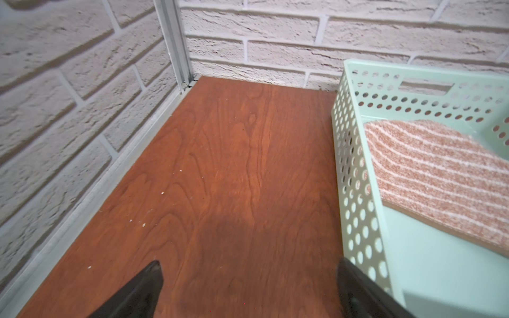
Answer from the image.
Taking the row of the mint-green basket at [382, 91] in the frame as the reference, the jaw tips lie below it.
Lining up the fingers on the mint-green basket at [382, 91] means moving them 21.3 cm to the right and 5.5 cm up.
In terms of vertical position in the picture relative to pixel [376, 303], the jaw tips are further up.
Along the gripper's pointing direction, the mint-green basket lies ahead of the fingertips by 24.3 cm.
